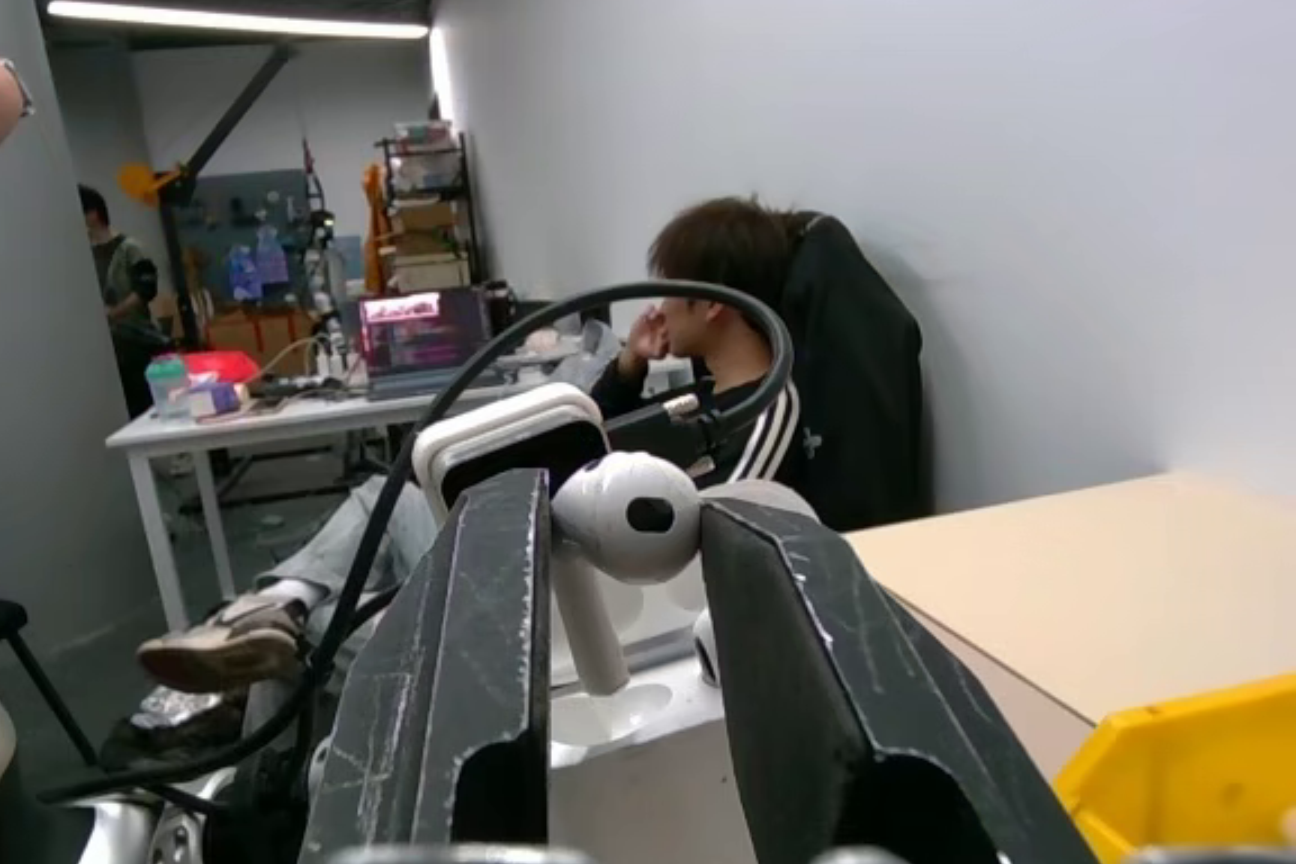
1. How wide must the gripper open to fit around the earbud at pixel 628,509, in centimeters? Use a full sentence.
The real width of the earbud at pixel 628,509 is roughly 1.6 cm.
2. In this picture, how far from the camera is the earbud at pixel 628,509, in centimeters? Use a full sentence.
In this image, the depth of the earbud at pixel 628,509 is roughly 10.1 cm.
